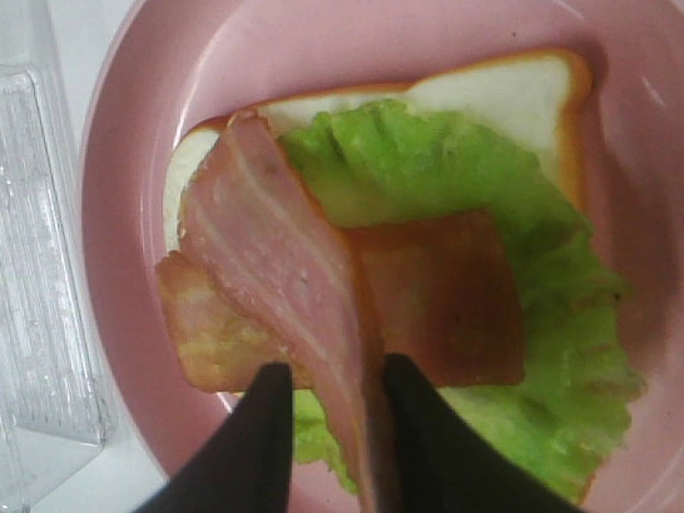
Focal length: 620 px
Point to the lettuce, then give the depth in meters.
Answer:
(449, 178), 0.145 m
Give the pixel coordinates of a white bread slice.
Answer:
(492, 90)
